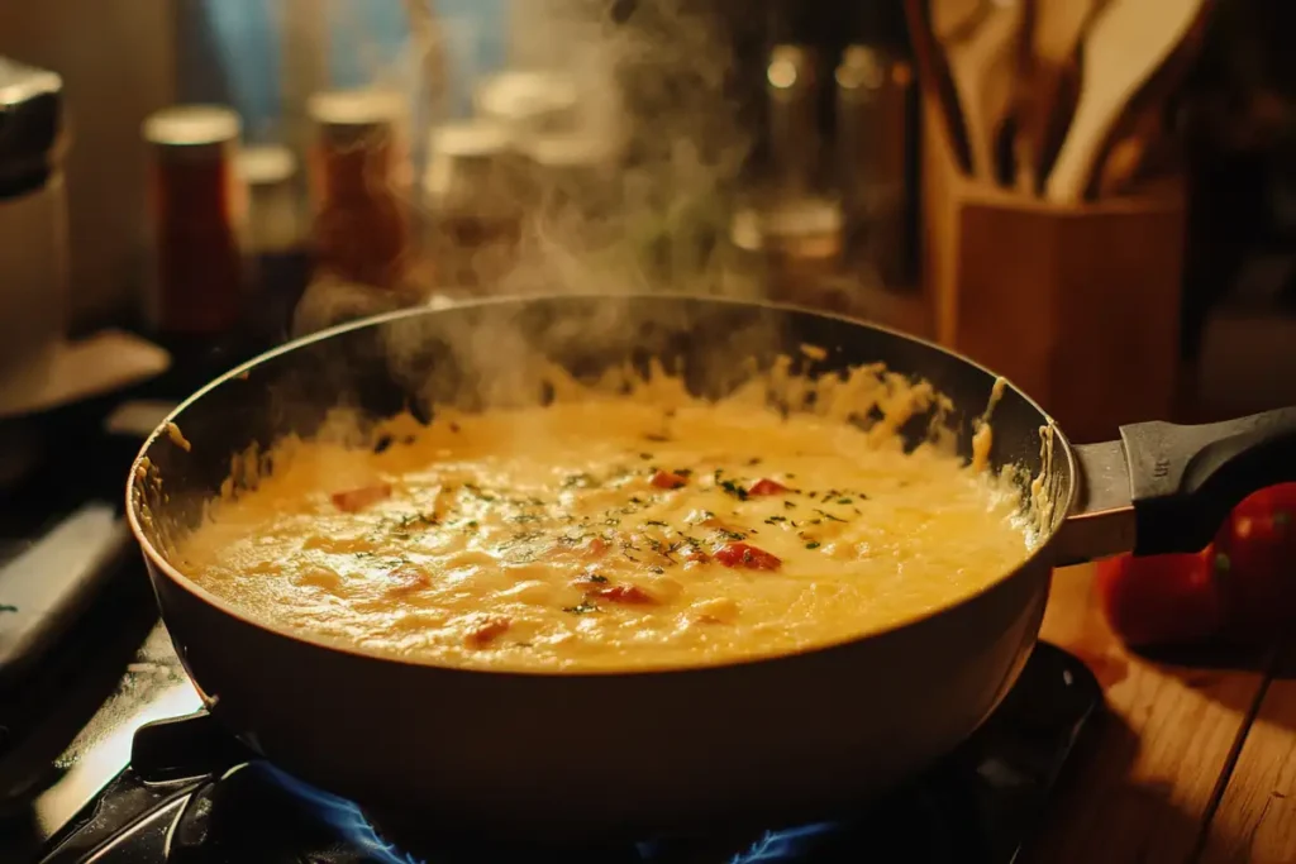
Prompt: Is the distance from the camera to the jar lid at <529, 100> smaller than the distance from the camera to the surface at <543, 597>?
a) No
b) Yes
Response: a) No

Prompt: Let me know the depth of the pan rim at <567, 673>.
a) 15.0 centimetres
b) 106.7 centimetres
c) 28.8 centimetres
d) 55.5 centimetres
Response: d) 55.5 centimetres

Prompt: Calculate the distance from the red tomato at <1162, 597> to the pan rim at <567, 673>.
a) 51.5 centimetres
b) 25.2 centimetres
Response: b) 25.2 centimetres

Prompt: what depth is the wooden utensil holder at <1058, 291> at
a) 171.8 centimetres
b) 87.9 centimetres
c) 44.9 centimetres
d) 335.8 centimetres
Response: b) 87.9 centimetres

